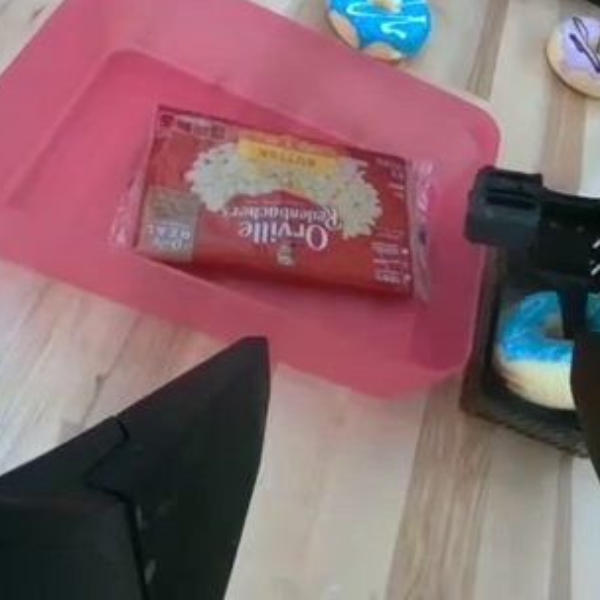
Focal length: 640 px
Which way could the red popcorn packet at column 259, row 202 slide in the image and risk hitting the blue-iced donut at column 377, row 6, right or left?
right

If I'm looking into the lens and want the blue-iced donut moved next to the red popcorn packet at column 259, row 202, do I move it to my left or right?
right

